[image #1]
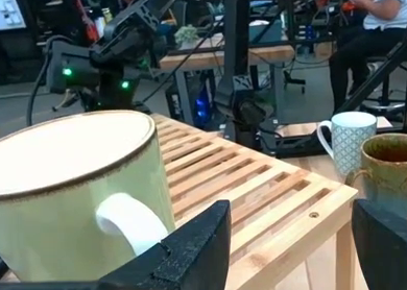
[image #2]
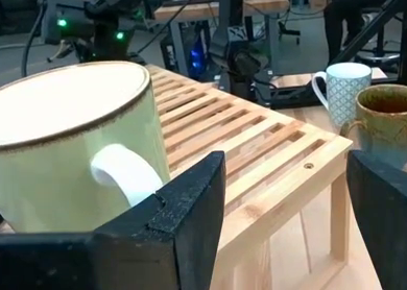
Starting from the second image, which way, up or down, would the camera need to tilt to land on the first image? up
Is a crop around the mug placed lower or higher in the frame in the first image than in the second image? lower
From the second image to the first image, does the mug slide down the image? yes
